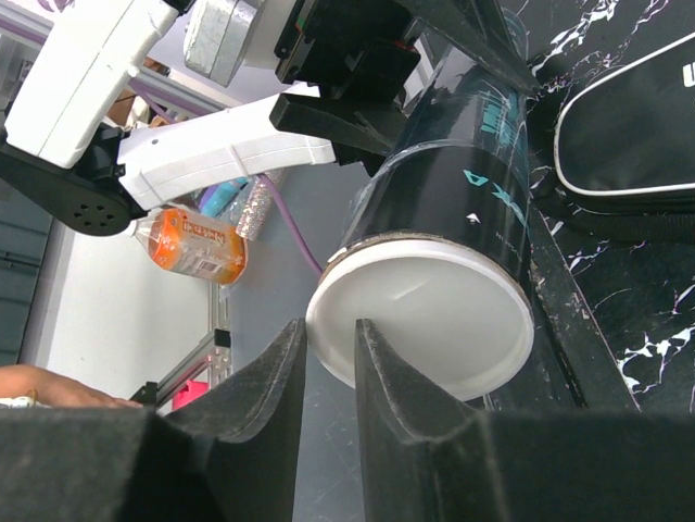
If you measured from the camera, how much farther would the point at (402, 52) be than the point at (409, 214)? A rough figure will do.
~155 millimetres
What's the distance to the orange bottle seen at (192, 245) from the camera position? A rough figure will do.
~738 millimetres
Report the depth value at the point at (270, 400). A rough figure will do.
~81 millimetres
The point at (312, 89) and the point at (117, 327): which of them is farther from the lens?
the point at (117, 327)
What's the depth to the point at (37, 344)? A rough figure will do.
~1982 millimetres
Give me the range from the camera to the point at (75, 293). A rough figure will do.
~2193 millimetres
